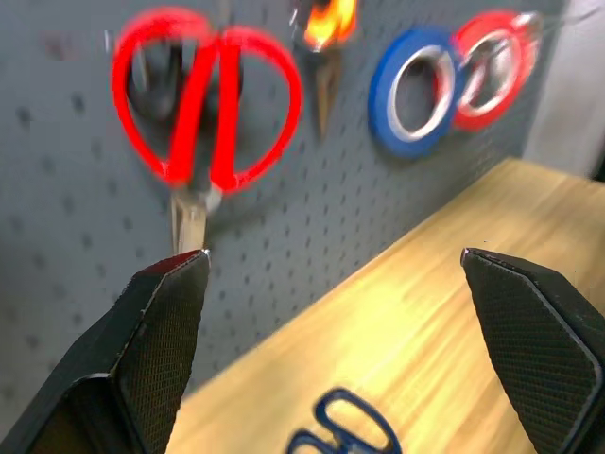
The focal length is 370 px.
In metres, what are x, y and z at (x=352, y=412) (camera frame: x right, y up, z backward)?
(0.042, -0.150, -0.303)

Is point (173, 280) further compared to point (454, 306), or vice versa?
point (454, 306)

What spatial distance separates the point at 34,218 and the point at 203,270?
15.1 centimetres

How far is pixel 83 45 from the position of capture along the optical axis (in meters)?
0.177

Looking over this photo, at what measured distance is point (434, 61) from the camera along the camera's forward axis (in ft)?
1.140

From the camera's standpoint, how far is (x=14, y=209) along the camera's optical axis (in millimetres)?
189

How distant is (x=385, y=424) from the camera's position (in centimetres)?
29.1

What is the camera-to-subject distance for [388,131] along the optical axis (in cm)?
34.4

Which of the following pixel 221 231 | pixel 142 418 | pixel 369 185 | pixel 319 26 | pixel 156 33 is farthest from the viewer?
pixel 369 185

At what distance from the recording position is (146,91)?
0.185 meters

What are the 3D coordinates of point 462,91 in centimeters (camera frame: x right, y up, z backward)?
(16.7, 14.2, -38.0)

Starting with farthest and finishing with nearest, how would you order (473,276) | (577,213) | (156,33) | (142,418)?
(577,213) → (156,33) → (473,276) → (142,418)

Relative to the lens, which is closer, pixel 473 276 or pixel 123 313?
pixel 123 313

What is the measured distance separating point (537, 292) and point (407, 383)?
0.280 metres

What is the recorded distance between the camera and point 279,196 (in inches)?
11.98

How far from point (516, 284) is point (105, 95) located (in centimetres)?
20.2

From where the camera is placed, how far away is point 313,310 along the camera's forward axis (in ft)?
1.285

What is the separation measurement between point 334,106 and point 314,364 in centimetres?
22.8

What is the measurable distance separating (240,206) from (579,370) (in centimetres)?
24.2

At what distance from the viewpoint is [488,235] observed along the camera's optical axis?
18.66 inches

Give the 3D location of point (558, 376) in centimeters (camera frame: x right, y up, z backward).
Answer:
(4.6, -2.7, -6.6)

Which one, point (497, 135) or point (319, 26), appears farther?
point (497, 135)

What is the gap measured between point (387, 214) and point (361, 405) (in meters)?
0.211
